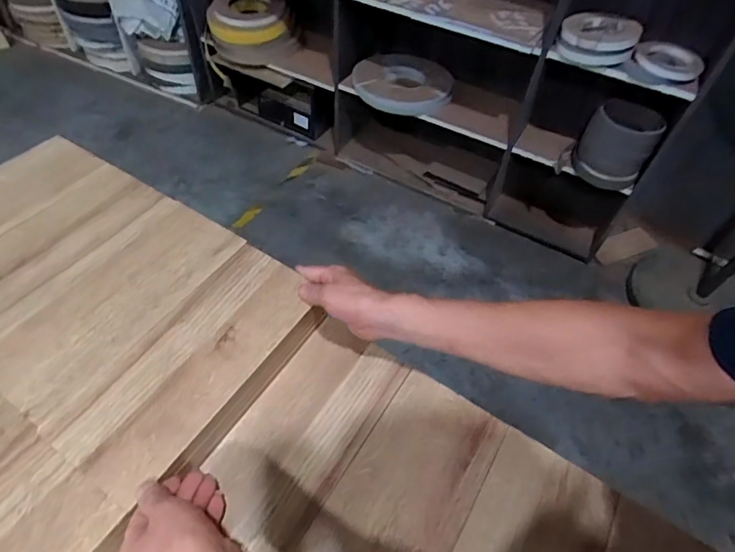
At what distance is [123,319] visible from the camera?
52.2 cm

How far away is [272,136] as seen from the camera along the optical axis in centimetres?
235.6

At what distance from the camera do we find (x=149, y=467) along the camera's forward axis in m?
0.425

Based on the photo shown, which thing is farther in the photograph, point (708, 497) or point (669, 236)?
point (669, 236)

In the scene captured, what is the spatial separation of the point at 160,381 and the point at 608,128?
160.0cm

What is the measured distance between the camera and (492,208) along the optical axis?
2040mm

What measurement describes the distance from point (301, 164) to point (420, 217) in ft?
2.456

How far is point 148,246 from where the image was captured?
1.912 feet

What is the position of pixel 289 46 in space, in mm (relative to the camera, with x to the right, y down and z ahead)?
(-403, -1187, 2320)

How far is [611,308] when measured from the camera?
39.4 cm

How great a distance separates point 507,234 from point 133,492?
5.969ft

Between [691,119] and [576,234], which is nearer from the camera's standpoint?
[691,119]

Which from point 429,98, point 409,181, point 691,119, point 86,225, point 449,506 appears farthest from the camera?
point 409,181

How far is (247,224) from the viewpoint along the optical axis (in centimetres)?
186.5

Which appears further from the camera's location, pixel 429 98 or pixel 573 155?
pixel 429 98

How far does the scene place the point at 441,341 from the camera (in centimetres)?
46.9

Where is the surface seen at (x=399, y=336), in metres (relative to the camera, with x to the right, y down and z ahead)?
(0.035, 0.066, 0.490)

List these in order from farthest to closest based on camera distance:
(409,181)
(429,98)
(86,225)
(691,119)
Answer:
1. (409,181)
2. (429,98)
3. (691,119)
4. (86,225)

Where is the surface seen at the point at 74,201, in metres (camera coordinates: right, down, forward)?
(-0.411, -0.104, 0.630)

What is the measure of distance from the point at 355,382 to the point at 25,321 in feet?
1.273

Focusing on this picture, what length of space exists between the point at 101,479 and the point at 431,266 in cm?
154.7

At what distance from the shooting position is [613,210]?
6.602 feet

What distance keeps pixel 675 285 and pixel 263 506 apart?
195.5cm
